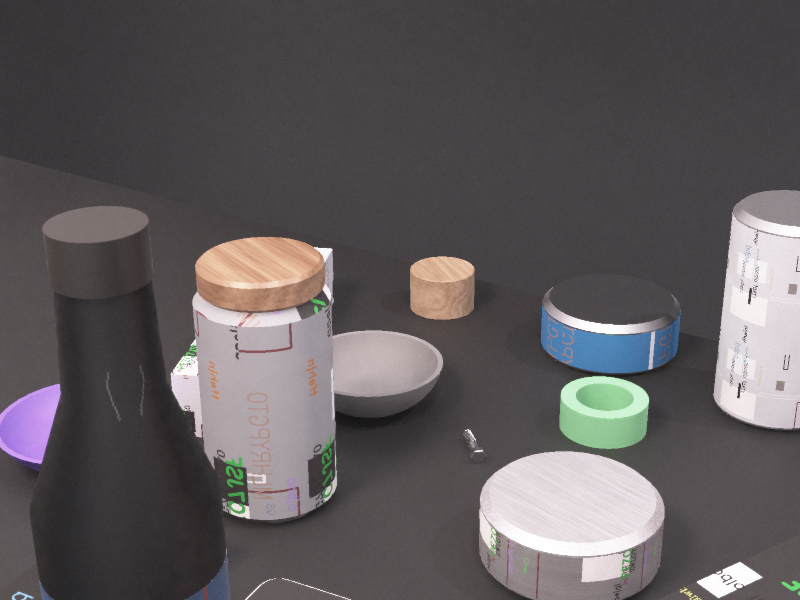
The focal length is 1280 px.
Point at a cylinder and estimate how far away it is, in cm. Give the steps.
Pixel: (442, 288)
Edge pixels: (410, 288), (473, 288)
Size in the image = 473 - 410 = 63 px
Physical size ≈ 4.2 cm
Distance = focal length * physical size / size in the image = 1280 * 4.2 / 63 = 85.3 cm
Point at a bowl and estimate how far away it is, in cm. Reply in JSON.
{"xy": [382, 372], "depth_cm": 76.9}
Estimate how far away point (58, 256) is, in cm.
36.0
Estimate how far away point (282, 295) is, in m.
0.585
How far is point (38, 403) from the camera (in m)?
0.716
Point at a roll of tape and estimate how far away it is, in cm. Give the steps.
Pixel: (603, 423)
Edge pixels: (560, 409), (647, 415)
Size in the image = sqrt((647 - 560)^2 + (415 - 409)^2) = 87 px
Physical size ≈ 4.7 cm
Distance = focal length * physical size / size in the image = 1280 * 4.7 / 87 = 69.1 cm
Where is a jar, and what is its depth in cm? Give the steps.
Pixel: (266, 376)
Edge pixels: (257, 237), (276, 522)
Size in the image = sqrt((276 - 257)^2 + (522 - 237)^2) = 286 px
Physical size ≈ 14.0 cm
Distance = focal length * physical size / size in the image = 1280 * 14.0 / 286 = 62.7 cm
